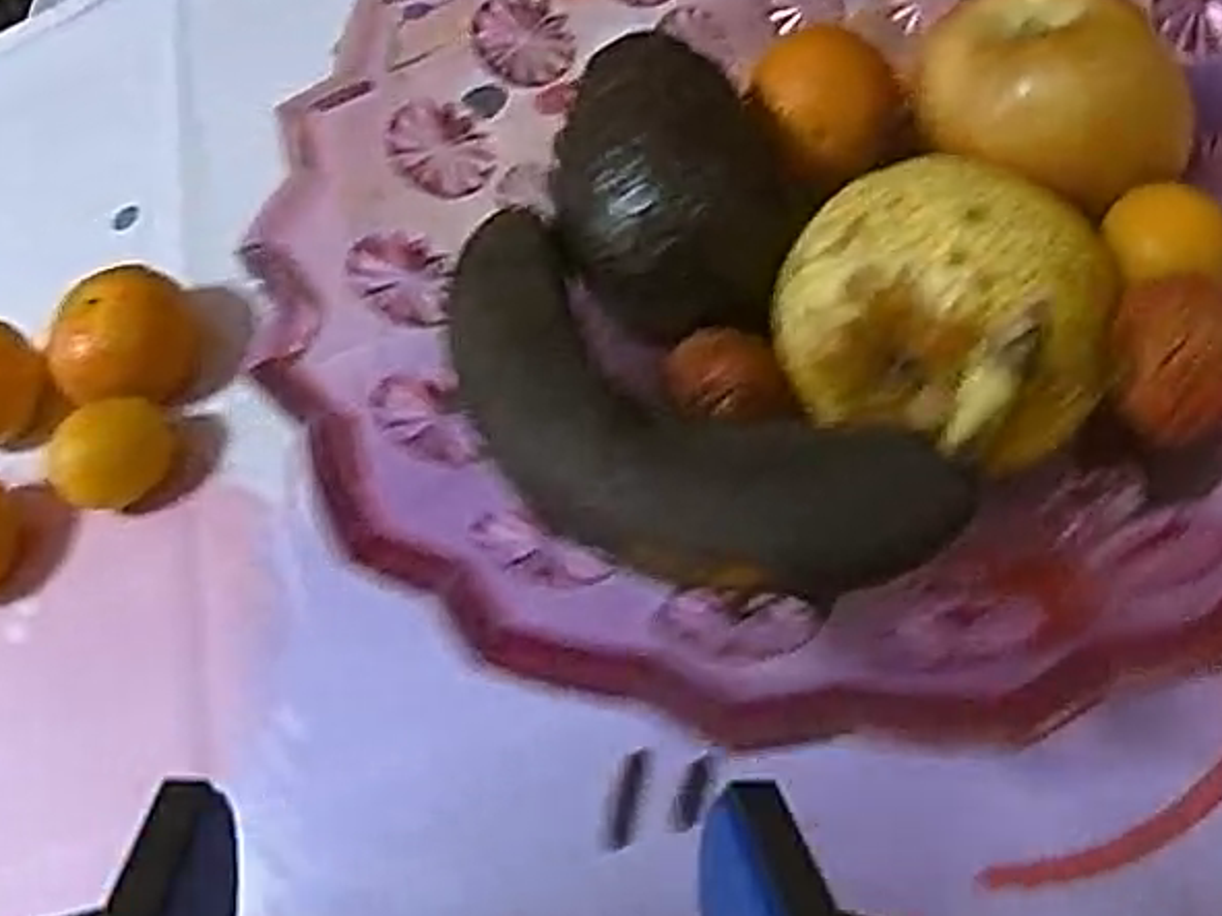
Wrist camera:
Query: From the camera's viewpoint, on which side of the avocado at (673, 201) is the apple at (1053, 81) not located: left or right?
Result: left
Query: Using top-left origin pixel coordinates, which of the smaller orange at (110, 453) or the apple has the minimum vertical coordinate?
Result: the apple
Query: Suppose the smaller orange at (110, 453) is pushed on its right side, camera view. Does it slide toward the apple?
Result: no
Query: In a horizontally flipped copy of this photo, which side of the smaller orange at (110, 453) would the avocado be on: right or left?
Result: left
